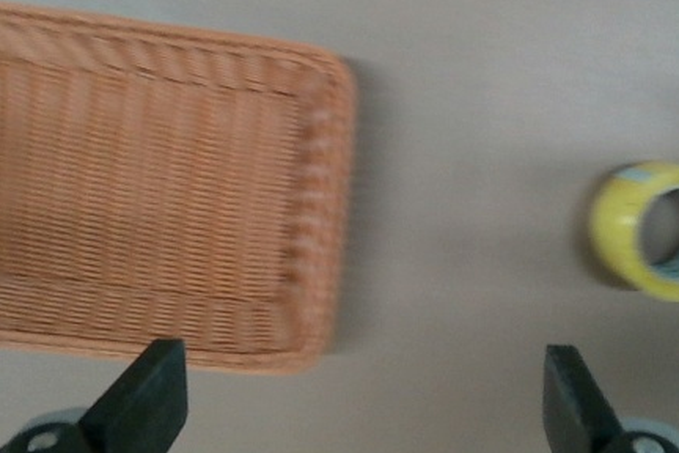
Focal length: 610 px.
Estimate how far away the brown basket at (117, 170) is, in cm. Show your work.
Real size ≈ 24.5 cm
Edges: (97, 353), (130, 21)
Size in pixels = √((130 - 97)² + (353 - 21)²) = 334 px
Depth = focal length × real size / size in pixels = 610 × 24.5 / 334 = 44.7 cm
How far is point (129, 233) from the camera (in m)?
0.495
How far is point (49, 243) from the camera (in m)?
0.491
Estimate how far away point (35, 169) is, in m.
0.485
